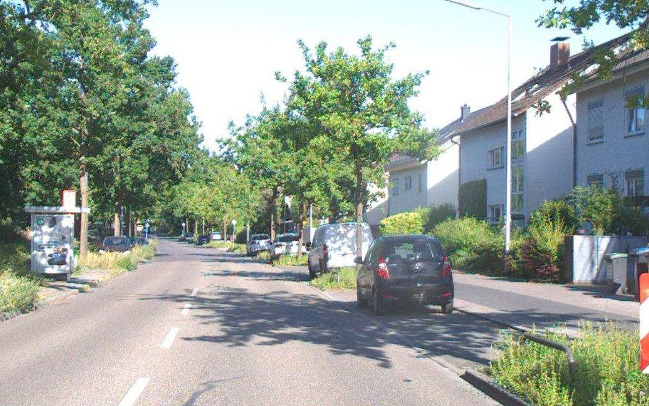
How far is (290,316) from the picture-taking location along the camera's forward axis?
63.2 ft

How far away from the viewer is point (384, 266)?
19.9 m

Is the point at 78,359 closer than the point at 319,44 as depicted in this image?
Yes

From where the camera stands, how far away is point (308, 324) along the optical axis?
17.6 metres

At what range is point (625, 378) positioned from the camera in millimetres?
8506

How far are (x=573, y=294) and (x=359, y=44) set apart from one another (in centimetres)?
1027

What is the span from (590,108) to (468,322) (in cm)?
2505

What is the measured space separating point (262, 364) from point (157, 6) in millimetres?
11148

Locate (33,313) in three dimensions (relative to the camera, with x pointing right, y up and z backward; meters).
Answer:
(-6.09, -2.20, -20.64)

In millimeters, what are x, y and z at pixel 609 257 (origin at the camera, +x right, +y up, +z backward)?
(6846, -1250, -24275)

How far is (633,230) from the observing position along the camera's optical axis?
29613 millimetres

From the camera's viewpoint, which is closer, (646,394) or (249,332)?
(646,394)

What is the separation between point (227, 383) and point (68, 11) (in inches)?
466

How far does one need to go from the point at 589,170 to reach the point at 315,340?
92.3ft

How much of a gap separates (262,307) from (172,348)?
7916 millimetres

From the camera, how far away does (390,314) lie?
19842 mm

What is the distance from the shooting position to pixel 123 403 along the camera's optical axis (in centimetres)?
891

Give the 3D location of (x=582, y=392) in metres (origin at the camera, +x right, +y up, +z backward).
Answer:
(2.30, -1.61, -8.96)

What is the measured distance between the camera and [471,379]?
10868 mm

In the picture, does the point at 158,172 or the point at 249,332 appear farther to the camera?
the point at 158,172

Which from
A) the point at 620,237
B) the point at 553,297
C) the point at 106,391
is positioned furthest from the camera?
the point at 620,237

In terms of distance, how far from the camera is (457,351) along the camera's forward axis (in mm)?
13457

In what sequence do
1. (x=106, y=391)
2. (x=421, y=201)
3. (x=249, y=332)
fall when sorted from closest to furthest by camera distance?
(x=106, y=391) → (x=249, y=332) → (x=421, y=201)
